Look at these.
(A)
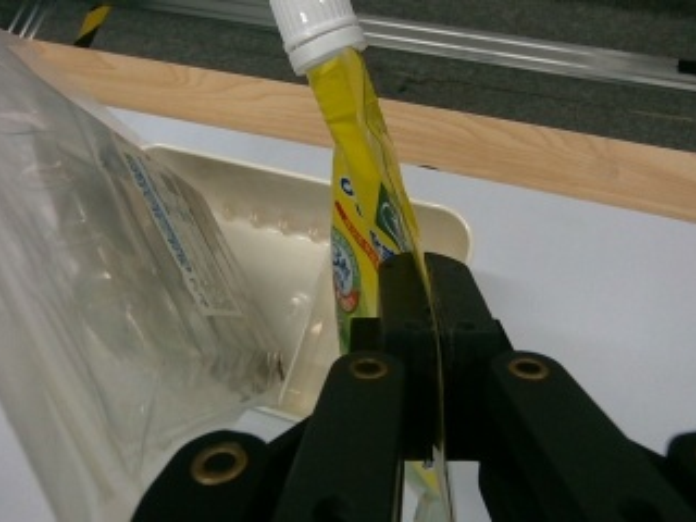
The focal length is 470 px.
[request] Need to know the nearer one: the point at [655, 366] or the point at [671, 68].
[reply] The point at [655, 366], I think.
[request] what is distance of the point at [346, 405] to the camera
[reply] Approximately 6.3 cm.
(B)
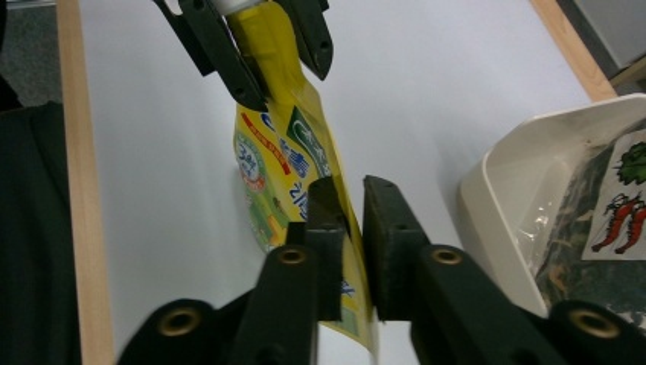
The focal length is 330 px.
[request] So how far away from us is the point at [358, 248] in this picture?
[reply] Somewhere near 9.2 cm.
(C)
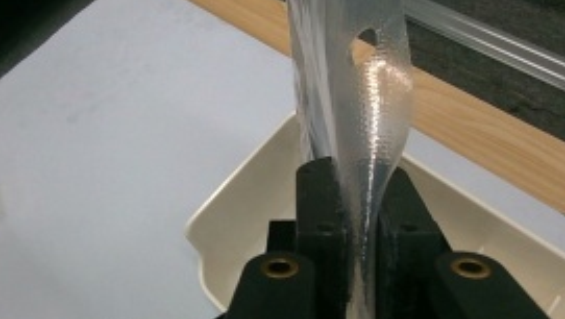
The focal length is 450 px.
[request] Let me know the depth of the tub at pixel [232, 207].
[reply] Maybe 30.2 cm.
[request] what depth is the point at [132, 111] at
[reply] Around 45.3 cm.
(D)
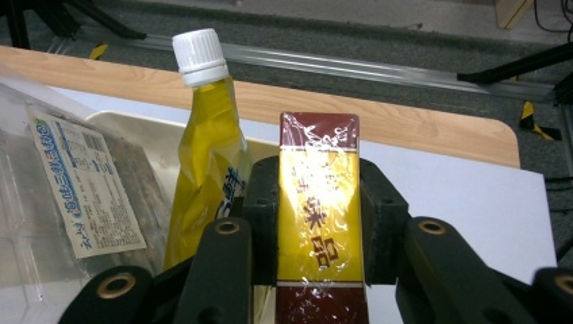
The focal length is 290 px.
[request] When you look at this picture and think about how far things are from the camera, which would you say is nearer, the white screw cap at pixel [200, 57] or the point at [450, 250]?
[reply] The point at [450, 250] is the nearer one.
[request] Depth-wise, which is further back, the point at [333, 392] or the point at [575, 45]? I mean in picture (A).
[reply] The point at [575, 45] lies farther out.
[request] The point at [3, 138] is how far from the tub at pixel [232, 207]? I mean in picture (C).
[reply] My estimate is 30.3 cm.
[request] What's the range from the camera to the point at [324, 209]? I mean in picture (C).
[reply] Its depth is about 8.6 cm.
